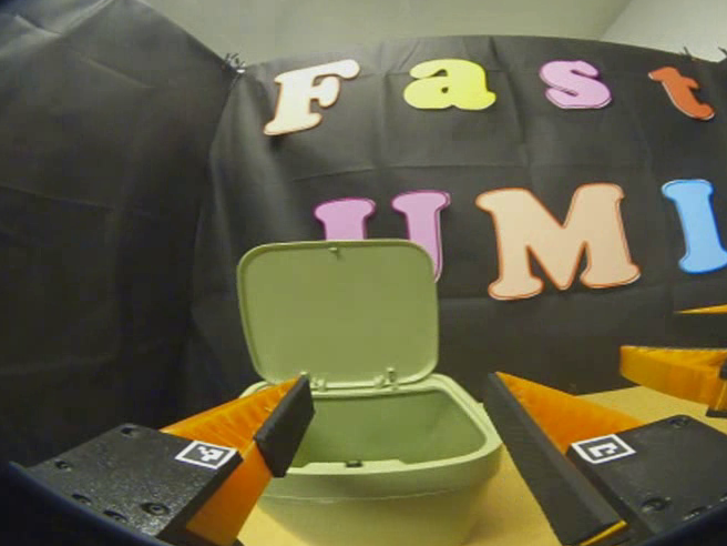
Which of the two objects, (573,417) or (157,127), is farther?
(157,127)

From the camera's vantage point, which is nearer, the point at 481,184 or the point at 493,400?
the point at 493,400

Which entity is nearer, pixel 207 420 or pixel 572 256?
pixel 207 420

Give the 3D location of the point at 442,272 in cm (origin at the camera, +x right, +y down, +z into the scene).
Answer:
(17.1, 0.0, 74.2)

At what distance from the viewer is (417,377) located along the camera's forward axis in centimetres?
34.9

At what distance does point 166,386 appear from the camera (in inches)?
27.80

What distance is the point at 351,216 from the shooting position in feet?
2.604

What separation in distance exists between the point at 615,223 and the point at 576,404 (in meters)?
0.692

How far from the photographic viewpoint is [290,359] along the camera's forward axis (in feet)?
1.127

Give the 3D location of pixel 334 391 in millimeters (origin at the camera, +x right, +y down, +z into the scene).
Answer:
(-33, 141, 347)

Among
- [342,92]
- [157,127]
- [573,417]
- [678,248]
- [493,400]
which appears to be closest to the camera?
[573,417]

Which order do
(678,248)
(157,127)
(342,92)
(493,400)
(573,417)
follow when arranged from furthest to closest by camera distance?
(342,92) → (157,127) → (678,248) → (493,400) → (573,417)

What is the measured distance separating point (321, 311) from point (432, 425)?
0.181 metres

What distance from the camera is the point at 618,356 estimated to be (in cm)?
61.0

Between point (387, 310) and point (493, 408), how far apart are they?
211 mm

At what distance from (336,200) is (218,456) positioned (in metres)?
0.781

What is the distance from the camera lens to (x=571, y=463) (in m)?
0.067

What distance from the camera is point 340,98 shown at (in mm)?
831

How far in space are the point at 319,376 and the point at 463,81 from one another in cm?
82.8

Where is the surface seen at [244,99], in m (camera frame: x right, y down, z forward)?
(-0.392, -0.604, 0.928)

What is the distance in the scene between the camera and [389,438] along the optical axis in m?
0.351

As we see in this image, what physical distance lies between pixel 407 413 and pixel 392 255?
0.623ft

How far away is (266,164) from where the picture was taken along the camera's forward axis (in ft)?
2.893
